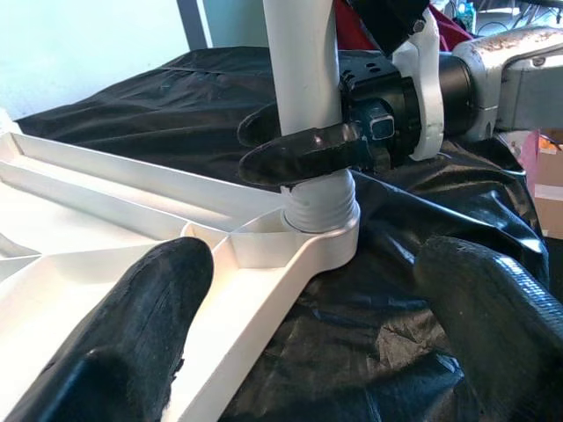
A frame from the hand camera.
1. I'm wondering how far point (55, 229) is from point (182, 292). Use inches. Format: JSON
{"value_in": 10.5}
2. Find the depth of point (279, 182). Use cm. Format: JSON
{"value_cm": 18.6}
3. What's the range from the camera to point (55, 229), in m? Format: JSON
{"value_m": 0.291}
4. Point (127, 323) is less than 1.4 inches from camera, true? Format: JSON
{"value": false}
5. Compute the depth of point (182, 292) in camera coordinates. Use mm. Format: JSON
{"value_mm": 80}
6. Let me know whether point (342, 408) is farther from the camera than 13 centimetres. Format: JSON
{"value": true}
